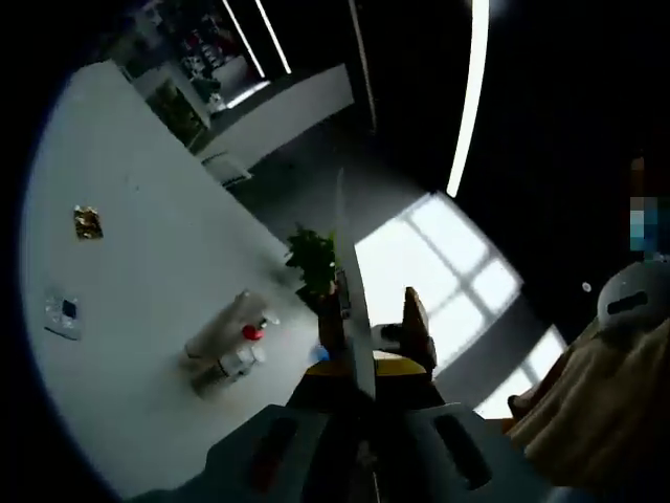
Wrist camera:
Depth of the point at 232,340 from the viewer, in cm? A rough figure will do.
27 centimeters from the camera.
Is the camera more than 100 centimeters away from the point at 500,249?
yes
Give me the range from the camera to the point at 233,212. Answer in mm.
I'd say 977 millimeters.
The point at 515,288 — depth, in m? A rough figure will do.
Somewhere near 2.20 meters.
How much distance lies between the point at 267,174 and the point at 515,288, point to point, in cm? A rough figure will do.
I'd say 374 centimeters.
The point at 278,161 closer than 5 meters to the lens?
yes
